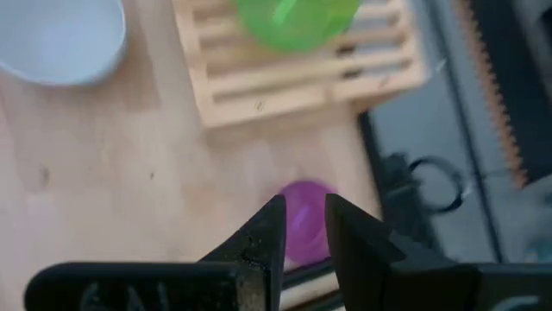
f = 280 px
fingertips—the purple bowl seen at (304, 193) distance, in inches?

12.8 in away.

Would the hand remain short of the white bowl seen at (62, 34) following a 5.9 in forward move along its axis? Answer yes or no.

Yes

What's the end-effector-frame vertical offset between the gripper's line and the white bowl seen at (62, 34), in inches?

Looks like 3.1 in up.

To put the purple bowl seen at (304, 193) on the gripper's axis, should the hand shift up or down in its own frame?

Go down.

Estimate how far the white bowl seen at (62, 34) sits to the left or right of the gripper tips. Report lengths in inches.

Estimate: 11.4 in to the left.

